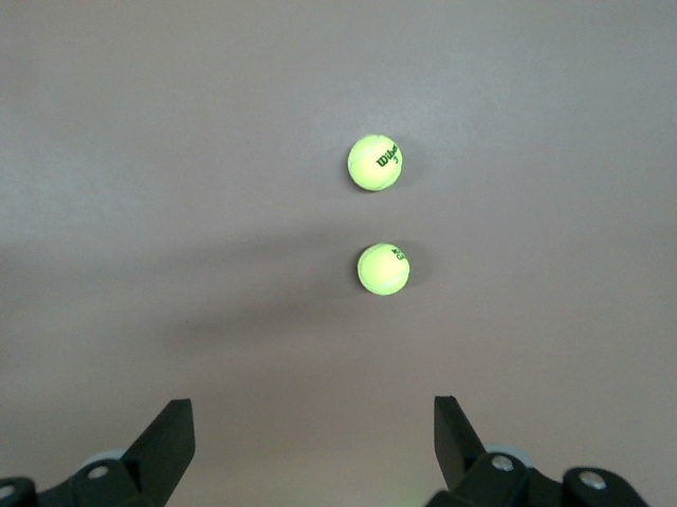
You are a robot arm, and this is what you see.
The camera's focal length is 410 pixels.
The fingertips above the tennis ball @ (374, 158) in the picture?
no
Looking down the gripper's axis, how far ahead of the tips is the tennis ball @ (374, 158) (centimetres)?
33.9
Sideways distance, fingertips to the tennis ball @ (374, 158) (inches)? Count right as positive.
2.1
